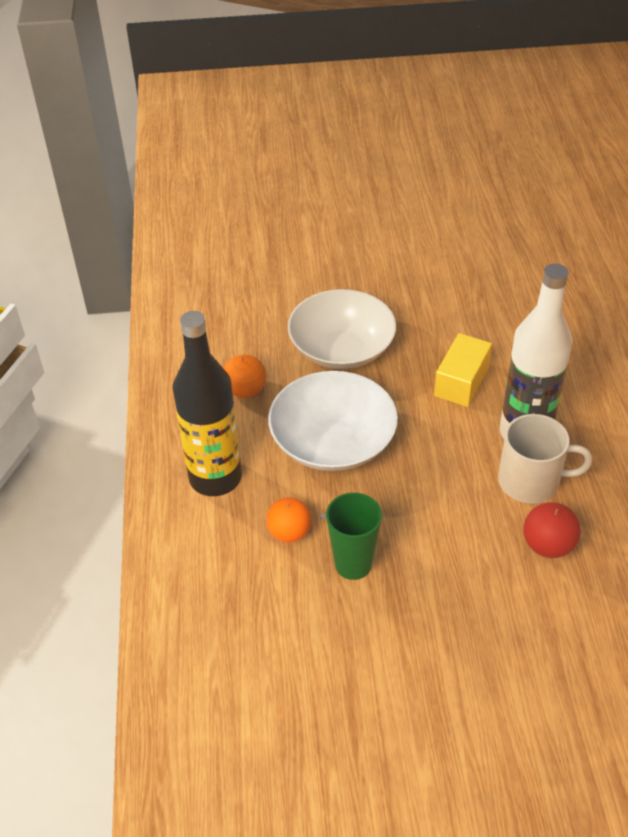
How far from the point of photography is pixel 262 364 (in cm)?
158.5

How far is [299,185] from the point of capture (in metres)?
1.962

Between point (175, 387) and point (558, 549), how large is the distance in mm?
532

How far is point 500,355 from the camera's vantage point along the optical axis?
1.654 metres

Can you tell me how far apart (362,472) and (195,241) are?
1.946 feet

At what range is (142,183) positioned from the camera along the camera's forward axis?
1.976 m

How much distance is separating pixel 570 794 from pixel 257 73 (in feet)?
5.238

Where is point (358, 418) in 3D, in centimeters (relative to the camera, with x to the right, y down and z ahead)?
(6.6, 0.1, 156.2)

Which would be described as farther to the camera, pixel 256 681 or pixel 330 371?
pixel 330 371

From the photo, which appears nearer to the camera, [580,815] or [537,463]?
[580,815]

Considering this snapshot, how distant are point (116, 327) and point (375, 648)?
1.764 metres

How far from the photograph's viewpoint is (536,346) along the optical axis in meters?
1.383

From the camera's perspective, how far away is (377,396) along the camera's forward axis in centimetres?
154.9

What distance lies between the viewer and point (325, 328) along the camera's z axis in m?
1.694

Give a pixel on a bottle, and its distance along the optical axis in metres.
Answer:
(206, 414), 1.353 metres

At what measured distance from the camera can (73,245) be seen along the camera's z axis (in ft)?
8.978

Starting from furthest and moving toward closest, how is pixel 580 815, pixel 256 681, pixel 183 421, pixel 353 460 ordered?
1. pixel 353 460
2. pixel 183 421
3. pixel 256 681
4. pixel 580 815

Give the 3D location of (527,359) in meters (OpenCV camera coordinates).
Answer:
(0.282, -0.078, 1.399)
